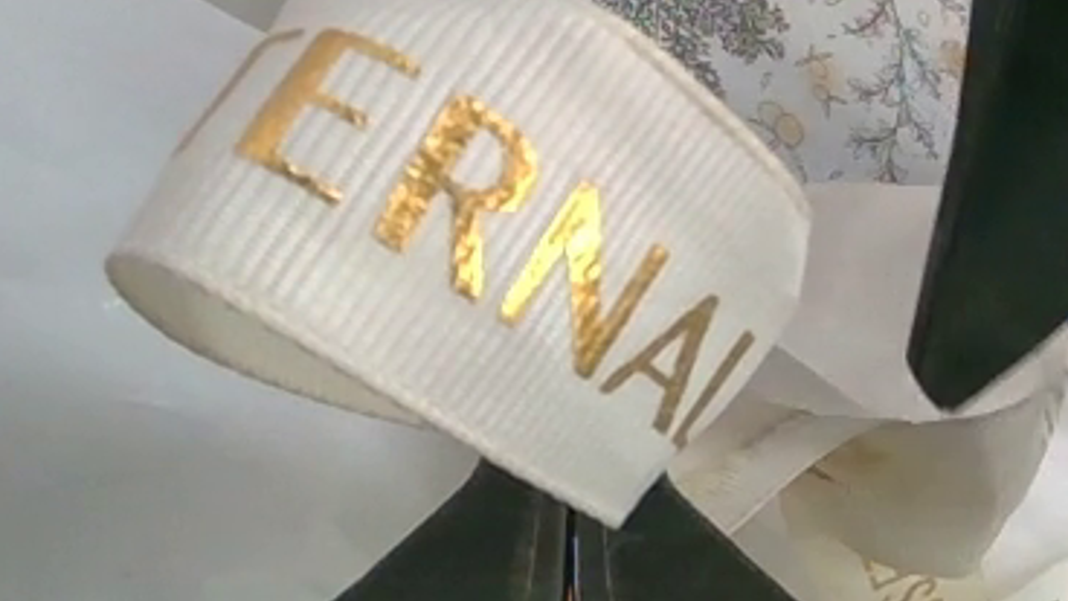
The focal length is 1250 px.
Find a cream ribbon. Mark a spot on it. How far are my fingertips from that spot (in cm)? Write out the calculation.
Where the fingertips would meet: at (583, 406), depth ≈ 14.9 cm
Cream ribbon: at (471, 233), depth ≈ 7.2 cm
Forward = object depth - fingertip depth = 7.2 - 14.9 = -7.7 cm
Right of the fingertips ≈ -0.5 cm
Down from the fingertips ≈ -2.0 cm
Straight-line distance = √(forward² + right² + down²) = √((-7.7)² + (-0.5)² + (-2.0)²) = 8.0 cm
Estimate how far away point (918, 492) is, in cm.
19.2
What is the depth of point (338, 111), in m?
0.070
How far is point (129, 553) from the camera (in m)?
0.184
